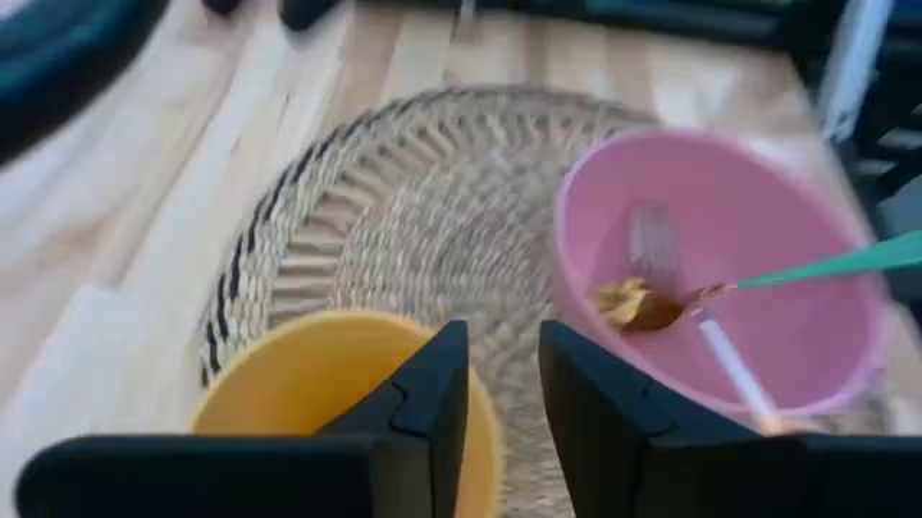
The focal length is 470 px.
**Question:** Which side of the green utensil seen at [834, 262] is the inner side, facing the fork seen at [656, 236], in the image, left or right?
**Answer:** left

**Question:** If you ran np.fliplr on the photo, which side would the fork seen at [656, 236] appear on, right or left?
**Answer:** left

